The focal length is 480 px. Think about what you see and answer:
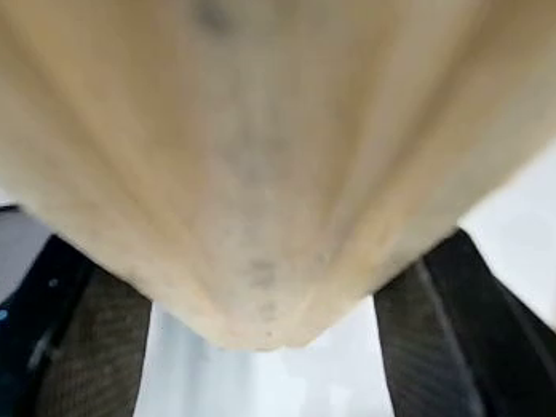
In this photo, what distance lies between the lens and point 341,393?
340mm

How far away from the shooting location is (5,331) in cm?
6.2

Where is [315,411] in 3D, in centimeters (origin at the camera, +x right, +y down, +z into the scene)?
(2.5, 13.6, 33.6)

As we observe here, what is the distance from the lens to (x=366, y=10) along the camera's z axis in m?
0.037

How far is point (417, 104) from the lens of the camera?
0.045 m

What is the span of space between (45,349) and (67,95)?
33mm

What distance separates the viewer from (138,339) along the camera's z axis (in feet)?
0.275

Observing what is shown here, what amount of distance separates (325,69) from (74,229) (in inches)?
1.48

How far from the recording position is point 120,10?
37 millimetres

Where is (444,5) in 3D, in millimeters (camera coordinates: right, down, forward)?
(13, -16, 37)

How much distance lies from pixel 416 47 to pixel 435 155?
15 mm

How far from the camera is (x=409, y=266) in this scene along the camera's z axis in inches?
2.77

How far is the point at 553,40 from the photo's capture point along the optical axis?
4.0 cm

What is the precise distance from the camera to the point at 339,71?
4.1cm

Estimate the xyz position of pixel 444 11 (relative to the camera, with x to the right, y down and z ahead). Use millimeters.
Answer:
(13, -16, 37)

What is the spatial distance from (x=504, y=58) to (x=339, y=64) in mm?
14
